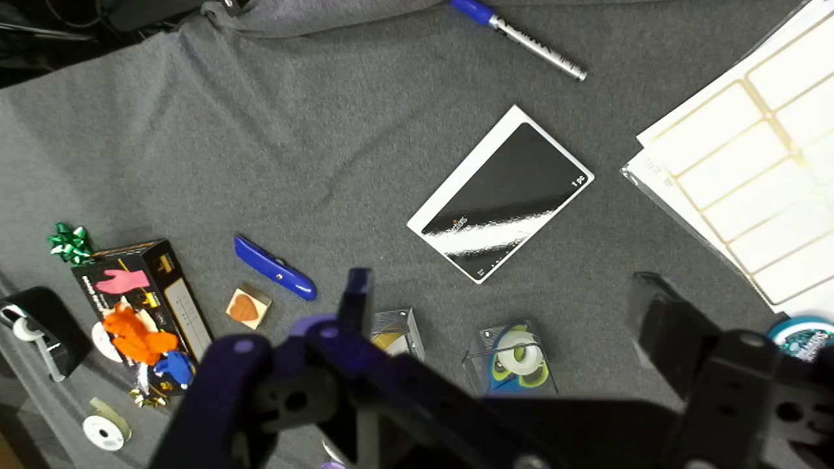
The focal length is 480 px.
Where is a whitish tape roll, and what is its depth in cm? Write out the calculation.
Location: (522, 367)
Endpoints: (506, 332), (531, 373)
Apparent size = √((531 - 506)² + (373 - 332)²) = 48 px
Physical size ≈ 5.8 cm
Depth = focal length · physical size / apparent size = 480 · 5.8 / 48 = 58.0 cm
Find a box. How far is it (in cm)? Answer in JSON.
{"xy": [134, 275], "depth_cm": 69.4}
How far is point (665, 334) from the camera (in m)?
0.14
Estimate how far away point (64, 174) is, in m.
0.70
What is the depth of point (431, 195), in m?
0.60
